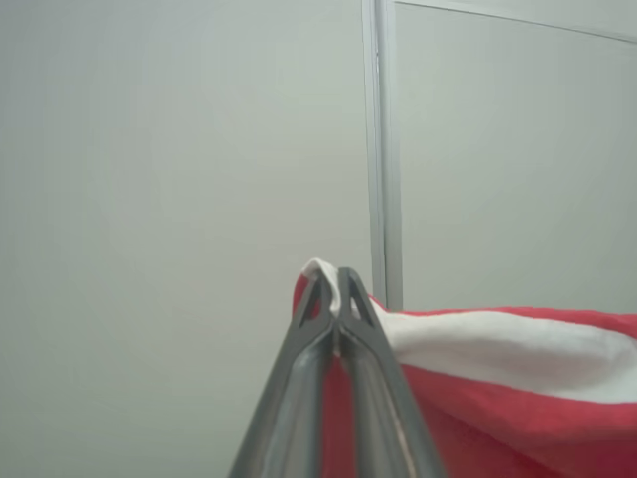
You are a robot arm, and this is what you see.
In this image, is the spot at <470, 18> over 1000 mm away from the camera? no
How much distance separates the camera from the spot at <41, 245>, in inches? Roughly 21.8 in from the viewpoint.
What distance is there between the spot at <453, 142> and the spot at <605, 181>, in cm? It's about 48.3 cm.
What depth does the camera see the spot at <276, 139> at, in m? 0.642 m from the camera.
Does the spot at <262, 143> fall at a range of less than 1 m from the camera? yes
